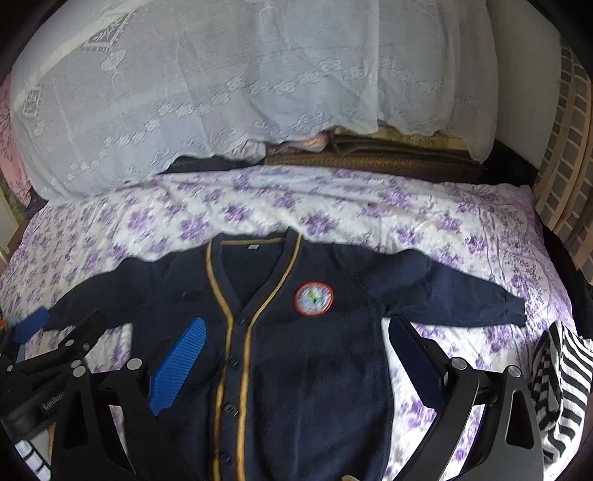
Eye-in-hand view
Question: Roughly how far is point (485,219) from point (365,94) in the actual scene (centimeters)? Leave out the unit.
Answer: 38.1

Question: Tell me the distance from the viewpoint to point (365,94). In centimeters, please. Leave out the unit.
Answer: 41.6

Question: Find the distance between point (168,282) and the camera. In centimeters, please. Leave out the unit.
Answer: 33.3

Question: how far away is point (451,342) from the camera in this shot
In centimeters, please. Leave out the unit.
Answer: 25.3

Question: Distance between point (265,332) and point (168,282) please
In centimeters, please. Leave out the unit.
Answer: 18.9

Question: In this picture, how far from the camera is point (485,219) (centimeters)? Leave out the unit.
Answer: 35.6

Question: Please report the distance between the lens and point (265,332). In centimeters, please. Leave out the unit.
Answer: 27.4

